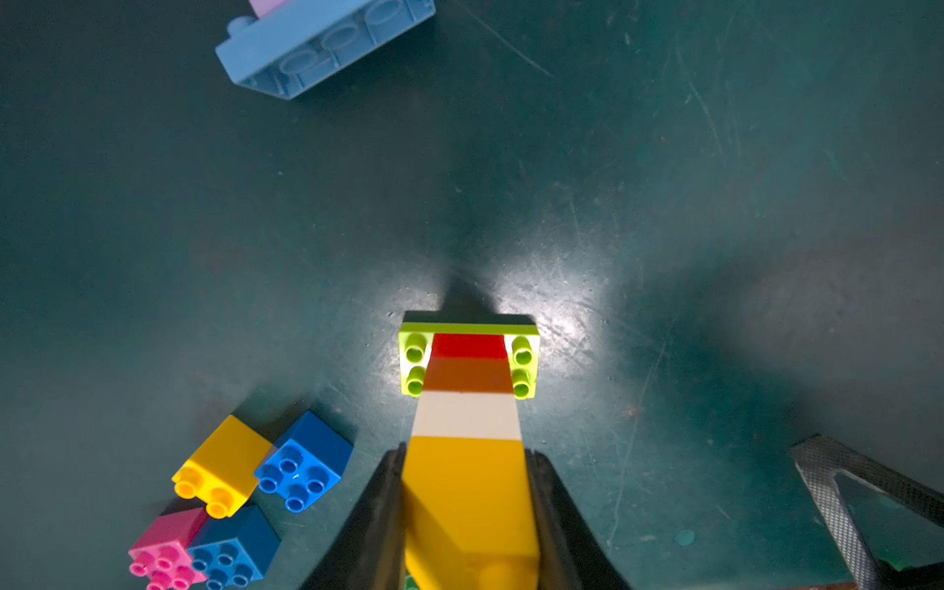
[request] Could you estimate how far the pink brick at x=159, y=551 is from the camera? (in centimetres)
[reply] 17.9 centimeters
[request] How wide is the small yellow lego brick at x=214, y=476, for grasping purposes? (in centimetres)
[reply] 3.1 centimeters
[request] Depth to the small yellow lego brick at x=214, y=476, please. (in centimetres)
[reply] 15.1 centimeters
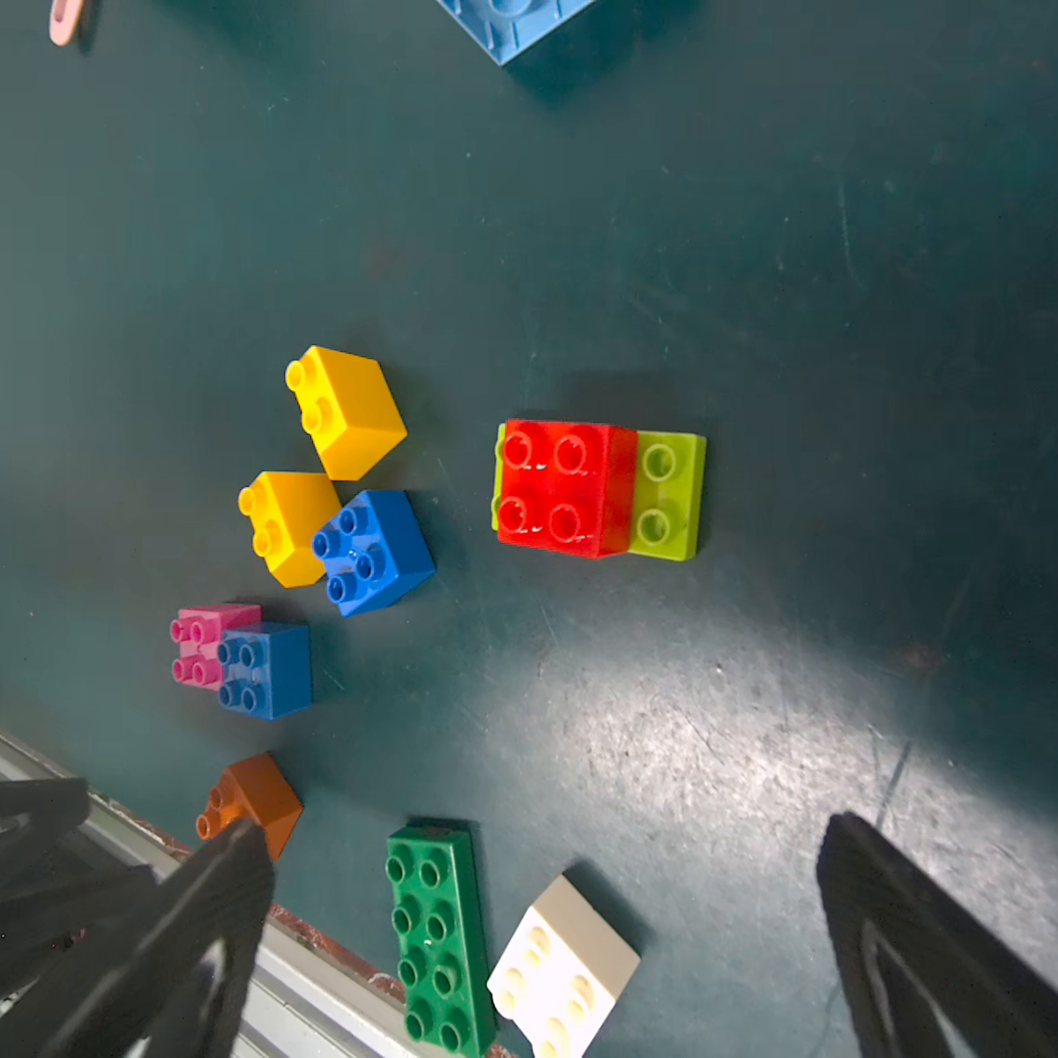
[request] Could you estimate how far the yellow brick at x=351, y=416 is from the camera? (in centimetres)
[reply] 20.4 centimeters
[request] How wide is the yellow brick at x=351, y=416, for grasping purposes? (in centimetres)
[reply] 3.3 centimeters
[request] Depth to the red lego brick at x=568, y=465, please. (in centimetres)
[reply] 16.1 centimeters
